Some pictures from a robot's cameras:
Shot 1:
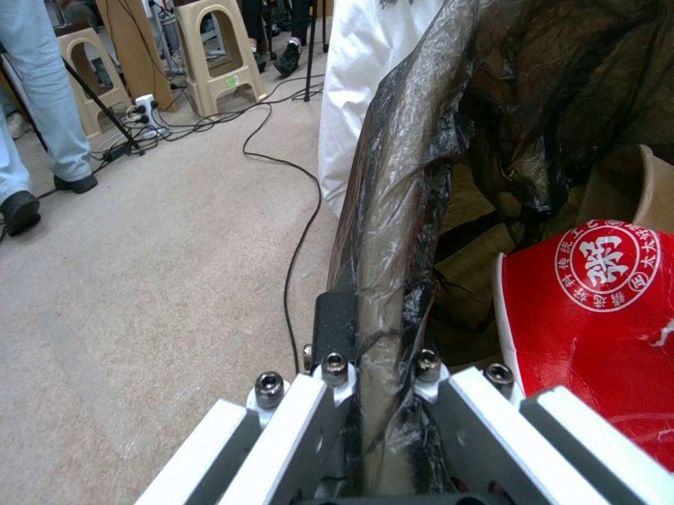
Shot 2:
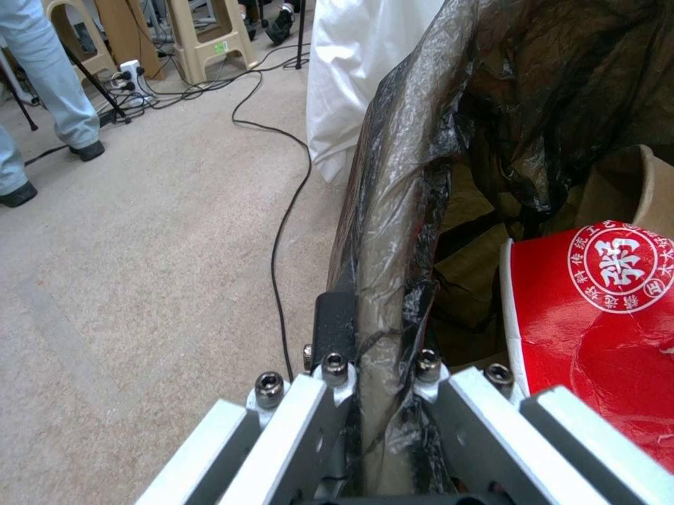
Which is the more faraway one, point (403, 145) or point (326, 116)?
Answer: Point (326, 116)
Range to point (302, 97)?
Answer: 1266 mm
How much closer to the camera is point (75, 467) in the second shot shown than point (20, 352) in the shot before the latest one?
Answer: 272 mm
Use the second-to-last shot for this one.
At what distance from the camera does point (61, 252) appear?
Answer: 1039 mm
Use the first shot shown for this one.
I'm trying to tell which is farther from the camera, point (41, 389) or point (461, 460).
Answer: Point (41, 389)
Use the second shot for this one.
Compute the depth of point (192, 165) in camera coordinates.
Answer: 1062 mm
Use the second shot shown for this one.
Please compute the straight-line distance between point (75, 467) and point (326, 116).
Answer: 536 mm
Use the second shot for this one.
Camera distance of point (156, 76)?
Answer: 1854 mm
